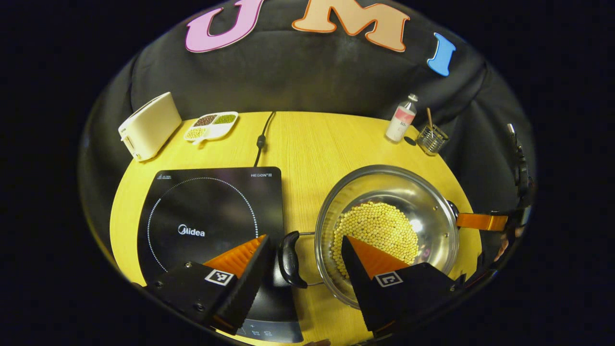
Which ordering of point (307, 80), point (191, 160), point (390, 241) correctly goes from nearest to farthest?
point (390, 241) < point (191, 160) < point (307, 80)

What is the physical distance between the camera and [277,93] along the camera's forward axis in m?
0.411

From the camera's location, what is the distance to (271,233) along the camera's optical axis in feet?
0.577

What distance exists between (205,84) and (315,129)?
403 millimetres

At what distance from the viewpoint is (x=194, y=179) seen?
205 mm

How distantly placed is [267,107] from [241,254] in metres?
0.488

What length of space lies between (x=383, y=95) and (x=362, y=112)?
4.62 inches

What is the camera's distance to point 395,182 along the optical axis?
0.796ft

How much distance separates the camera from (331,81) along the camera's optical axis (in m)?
0.391

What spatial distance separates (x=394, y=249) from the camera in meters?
0.202

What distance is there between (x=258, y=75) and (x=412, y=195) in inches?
20.46

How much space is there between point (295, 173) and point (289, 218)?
4.25 inches

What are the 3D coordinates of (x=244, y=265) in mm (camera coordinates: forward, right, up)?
(88, -46, -75)

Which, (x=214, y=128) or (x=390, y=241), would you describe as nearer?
(x=390, y=241)

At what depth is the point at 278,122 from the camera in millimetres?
428

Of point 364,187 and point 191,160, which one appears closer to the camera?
point 364,187

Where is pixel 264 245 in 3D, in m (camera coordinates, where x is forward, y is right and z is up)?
(0.128, -0.041, -0.075)

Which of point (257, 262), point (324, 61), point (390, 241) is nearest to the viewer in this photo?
point (257, 262)

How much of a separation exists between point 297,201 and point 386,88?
52.6 centimetres

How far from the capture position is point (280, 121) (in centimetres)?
43.1

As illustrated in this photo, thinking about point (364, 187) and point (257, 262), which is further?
point (364, 187)

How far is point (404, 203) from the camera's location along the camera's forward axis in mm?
246

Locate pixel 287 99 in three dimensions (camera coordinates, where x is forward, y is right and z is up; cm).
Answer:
(43.8, -6.7, 28.1)
